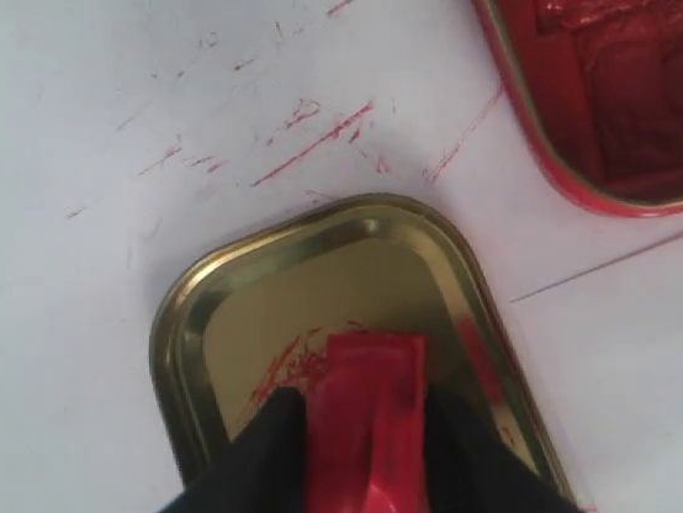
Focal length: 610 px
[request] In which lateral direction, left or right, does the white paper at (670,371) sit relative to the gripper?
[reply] That's right.
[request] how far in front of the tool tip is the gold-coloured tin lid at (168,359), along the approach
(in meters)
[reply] 0.040 m ahead.
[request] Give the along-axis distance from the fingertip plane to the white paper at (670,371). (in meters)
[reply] The white paper at (670,371): 0.027 m.
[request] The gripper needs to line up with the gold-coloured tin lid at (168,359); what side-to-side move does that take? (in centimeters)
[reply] 5.2 cm to the left to line up with the gold-coloured tin lid at (168,359).
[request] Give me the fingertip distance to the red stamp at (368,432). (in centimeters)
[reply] Close to 1.2 cm.
